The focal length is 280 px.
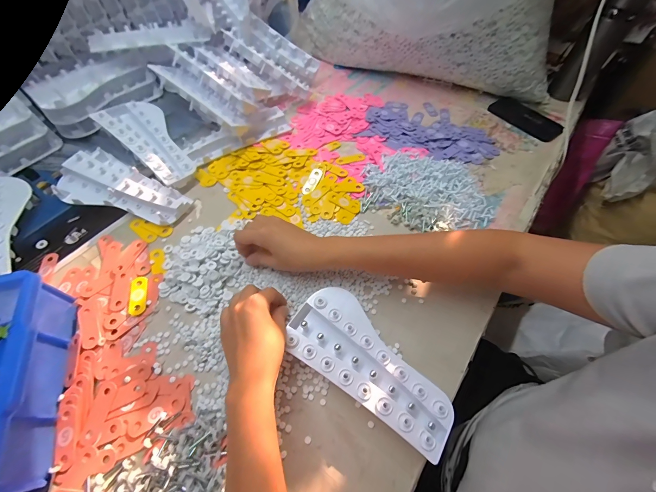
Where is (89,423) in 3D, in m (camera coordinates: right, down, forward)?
(-0.297, 0.222, 0.350)

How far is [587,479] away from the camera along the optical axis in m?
0.235

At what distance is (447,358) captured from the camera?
0.390 meters

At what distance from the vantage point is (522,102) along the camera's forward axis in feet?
2.386

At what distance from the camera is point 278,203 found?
528 mm

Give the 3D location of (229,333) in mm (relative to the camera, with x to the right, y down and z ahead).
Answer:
(-117, 103, 333)

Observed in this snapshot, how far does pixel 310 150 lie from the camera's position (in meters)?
0.596

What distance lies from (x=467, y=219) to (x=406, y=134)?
25.2 cm

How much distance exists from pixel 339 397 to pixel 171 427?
21.0cm

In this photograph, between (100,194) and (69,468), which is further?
(100,194)

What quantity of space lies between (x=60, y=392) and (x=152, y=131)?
0.468 meters

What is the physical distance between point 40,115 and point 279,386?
70.6 centimetres

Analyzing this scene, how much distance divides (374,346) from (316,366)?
0.079m

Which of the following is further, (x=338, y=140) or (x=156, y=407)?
(x=338, y=140)

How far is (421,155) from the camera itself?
591 millimetres

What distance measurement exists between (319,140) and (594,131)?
0.881 meters

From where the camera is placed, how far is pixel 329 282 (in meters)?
0.446

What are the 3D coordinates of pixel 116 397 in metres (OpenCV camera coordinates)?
(-0.273, 0.196, 0.362)

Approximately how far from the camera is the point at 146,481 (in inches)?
12.43

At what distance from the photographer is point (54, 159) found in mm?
554

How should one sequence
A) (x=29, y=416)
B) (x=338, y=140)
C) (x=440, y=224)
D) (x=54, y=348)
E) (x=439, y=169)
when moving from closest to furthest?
(x=29, y=416), (x=54, y=348), (x=440, y=224), (x=439, y=169), (x=338, y=140)

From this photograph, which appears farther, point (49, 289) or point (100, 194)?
point (100, 194)

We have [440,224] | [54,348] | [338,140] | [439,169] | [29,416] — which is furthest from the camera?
[338,140]
